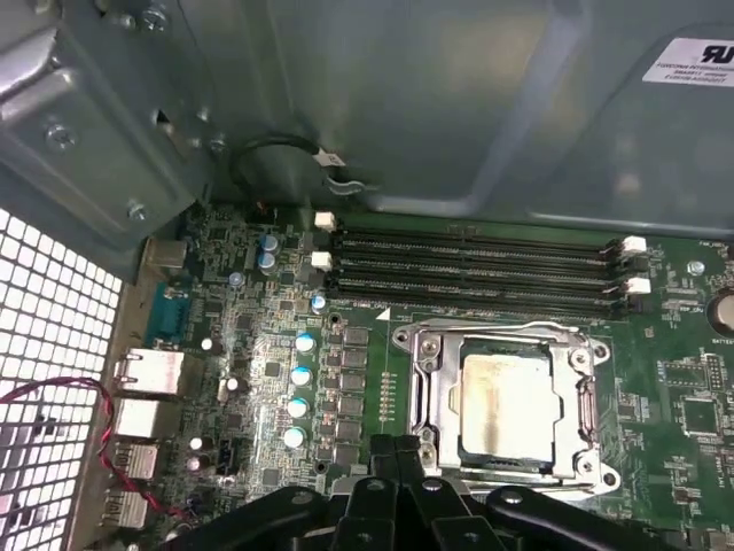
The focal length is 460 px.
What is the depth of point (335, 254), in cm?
21.6
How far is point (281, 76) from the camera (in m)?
0.15
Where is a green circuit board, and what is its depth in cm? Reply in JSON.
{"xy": [666, 381], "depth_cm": 21.1}
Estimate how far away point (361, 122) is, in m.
0.17
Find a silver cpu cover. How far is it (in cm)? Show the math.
Pixel: (502, 401)
Opposite edges: (410, 407), (596, 411)
Span in the image = sqrt((596 - 410)^2 + (411 - 407)^2) = 186 px
Real span: about 8.3 cm
Depth = focal length * real span / span in the image = 460 * 8.3 / 186 = 20.5 cm
